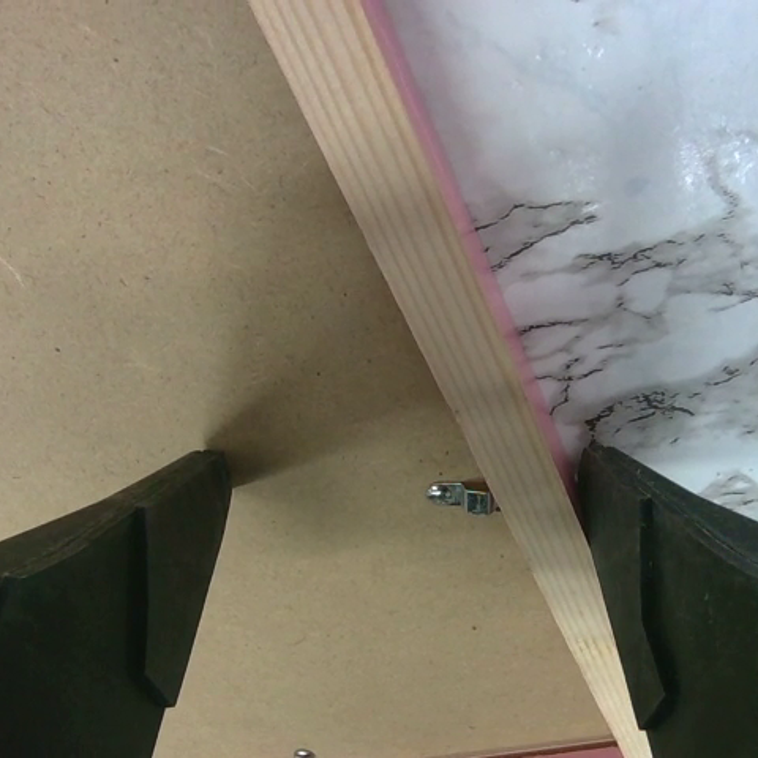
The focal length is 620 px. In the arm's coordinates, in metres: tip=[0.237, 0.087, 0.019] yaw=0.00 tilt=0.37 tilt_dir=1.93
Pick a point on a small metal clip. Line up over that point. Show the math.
Small metal clip: at (471, 496)
Spot straight below the gripper: (405, 453)
Offset right in the picture ≈ 0.016 m
Offset up in the picture ≈ -0.012 m
Picture right, in the arm's axes = (cos(yaw), sin(yaw)) = (cos(0.00), sin(0.00)) = (1.000, 0.000)
Picture up, in the arm's axes = (-sin(yaw), cos(yaw)) = (0.000, 1.000)
Move = offset right * picture right + offset up * picture up = 0.016 * (1.000, 0.000) + (-0.012) * (0.000, 1.000) = (0.016, -0.012) m
New position = tip + move = (0.237, 0.087) + (0.016, -0.012) = (0.253, 0.075) m
Length of the move = sqrt(0.016^2 + (-0.012)^2) = 0.02000 m
Lined up to begin with (within 0.02 m)? 0.02000 >= 0.02, so no
